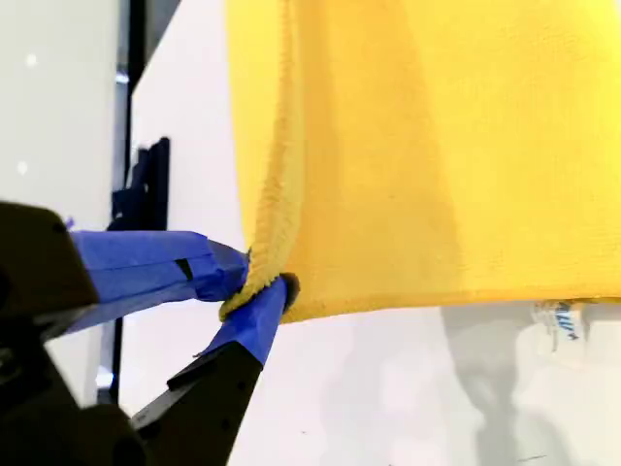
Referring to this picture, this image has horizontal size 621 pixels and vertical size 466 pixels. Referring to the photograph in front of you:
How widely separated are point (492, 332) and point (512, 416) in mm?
44

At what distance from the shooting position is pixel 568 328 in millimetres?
212

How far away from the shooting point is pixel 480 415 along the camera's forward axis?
0.25m

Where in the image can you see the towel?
(437, 145)

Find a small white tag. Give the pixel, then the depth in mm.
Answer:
[558, 321], 216 mm

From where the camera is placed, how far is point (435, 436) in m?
0.27

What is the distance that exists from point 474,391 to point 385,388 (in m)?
0.08

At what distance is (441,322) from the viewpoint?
0.28m

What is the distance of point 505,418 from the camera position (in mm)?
235

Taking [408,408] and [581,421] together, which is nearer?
[581,421]

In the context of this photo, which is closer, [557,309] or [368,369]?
[557,309]

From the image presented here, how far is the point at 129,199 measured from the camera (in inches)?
39.69

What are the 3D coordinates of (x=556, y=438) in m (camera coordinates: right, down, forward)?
(0.117, 0.099, 0.212)

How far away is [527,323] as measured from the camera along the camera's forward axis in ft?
0.76

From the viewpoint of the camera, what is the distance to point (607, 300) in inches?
7.89

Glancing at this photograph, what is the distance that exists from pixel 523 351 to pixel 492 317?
0.02 metres

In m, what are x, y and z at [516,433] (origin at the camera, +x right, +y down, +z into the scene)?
(0.105, 0.105, 0.229)
